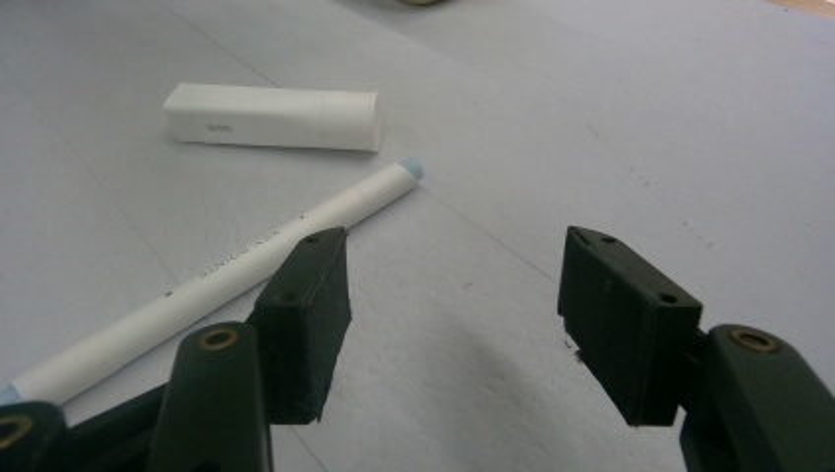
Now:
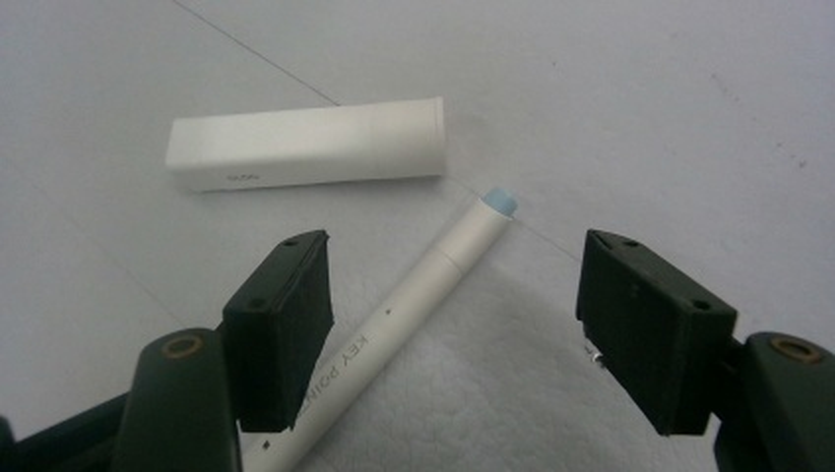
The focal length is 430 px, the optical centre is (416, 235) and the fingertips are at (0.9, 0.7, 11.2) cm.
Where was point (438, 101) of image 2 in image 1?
[373, 94]
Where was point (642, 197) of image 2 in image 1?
[526, 188]
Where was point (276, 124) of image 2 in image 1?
[253, 93]
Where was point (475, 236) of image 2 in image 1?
[386, 183]
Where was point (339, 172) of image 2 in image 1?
[293, 132]
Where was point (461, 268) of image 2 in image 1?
[371, 207]
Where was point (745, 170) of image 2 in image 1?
[605, 181]
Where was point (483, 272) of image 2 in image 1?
[389, 217]
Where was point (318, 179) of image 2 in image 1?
[276, 141]
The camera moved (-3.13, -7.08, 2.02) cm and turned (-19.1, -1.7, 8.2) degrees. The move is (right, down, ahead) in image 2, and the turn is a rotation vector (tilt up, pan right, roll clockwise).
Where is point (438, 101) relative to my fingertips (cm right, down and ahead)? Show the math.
Same point in image 1: (373, 94)
Lens distortion: small
Corrected for the turn = (373, 94) rotated by (19.1, 1.7, -8.2) degrees = (344, -82)
Parallax in y = -82 - 101 = -183 px
Pixels from centre = -82 - 235 = -317 px
Depth = (focal length · move down - pixels from centre · move ahead) / parallax = (430 · (-7.08) - (-317) · 2.02) / (-183) = (-3044.4 - (-640.34)) / (-183) = -2404.06 / (-183) = 13.1 cm
Right of the camera = (x - centre x) · depth / focal length = (438 - 416) · 13.1 / 430 = 0.7 cm
Down from the camera = (y - centre y) · depth / focal length = (101 - 235) · 13.1 / 430 = -4.1 cm
From the fingertips = (right, down, depth) - fingertips = (0.7, -4.1, 13.1) - (0.9, 0.7, 11.2) = (-0.2, -4.8, 1.9) cm
Between the fingers? no
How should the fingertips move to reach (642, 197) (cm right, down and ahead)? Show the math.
Same point in image 1: (526, 188)
Lens distortion: small
Corrected for the turn = (526, 188) rotated by (19.1, 1.7, -8.2) degrees = (533, 12)
Parallax in y = 12 - 197 = -185 px
Pixels from centre = 12 - 235 = -223 px
Depth = (focal length · move down - pixels from centre · move ahead) / parallax = (430 · (-7.08) - (-223) · 2.02) / (-185) = (-3044.4 - (-450.46)) / (-185) = -2593.94 / (-185) = 14.0 cm
Right of the camera = (x - centre x) · depth / focal length = (642 - 416) · 14.0 / 430 = 7.4 cm
Down from the camera = (y - centre y) · depth / focal length = (197 - 235) · 14.0 / 430 = -1.2 cm
From the fingertips = (right, down, depth) - fingertips = (7.4, -1.2, 14.0) - (0.9, 0.7, 11.2) = (6.5, -1.9, 2.8) cm
Between the fingers? no
